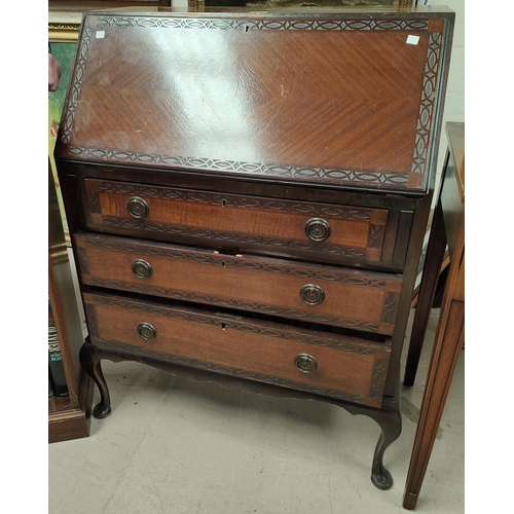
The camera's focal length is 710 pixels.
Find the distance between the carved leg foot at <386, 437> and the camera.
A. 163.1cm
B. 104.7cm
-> A.
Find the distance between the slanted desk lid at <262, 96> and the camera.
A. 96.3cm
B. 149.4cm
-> B.
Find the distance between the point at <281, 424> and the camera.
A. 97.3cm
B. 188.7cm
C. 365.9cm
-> B.
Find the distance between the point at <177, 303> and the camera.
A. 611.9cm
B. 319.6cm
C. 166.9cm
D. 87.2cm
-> C.
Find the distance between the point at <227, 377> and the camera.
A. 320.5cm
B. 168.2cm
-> B.
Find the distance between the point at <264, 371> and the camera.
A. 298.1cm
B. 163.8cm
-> B.
